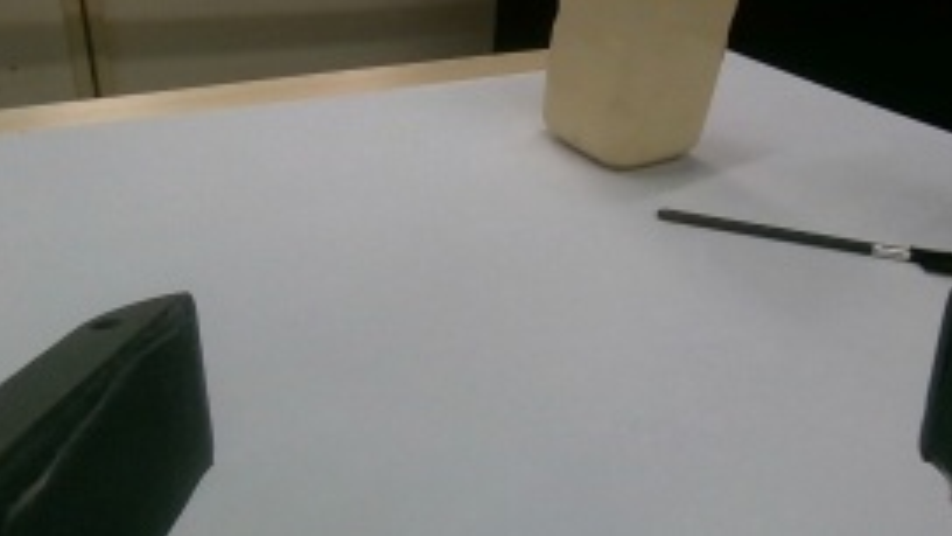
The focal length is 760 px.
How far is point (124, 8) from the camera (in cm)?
137.3
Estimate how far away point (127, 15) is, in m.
1.38
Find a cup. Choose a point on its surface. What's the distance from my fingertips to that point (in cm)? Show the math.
Where the fingertips would meet: pixel (560, 314), depth ~ 11.2 cm
Cup: pixel (642, 26), depth ~ 40.2 cm
Forward = object depth - fingertip depth = 40.2 - 11.2 = 29.0 cm
Right of the fingertips ~ 7.1 cm
Down from the fingertips ~ -13.6 cm
Distance = sqrt(forward**2 + right**2 + down**2) = sqrt(29.0**2 + 7.1**2 + (-13.6)**2) = 32.8 cm
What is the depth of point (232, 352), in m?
0.27
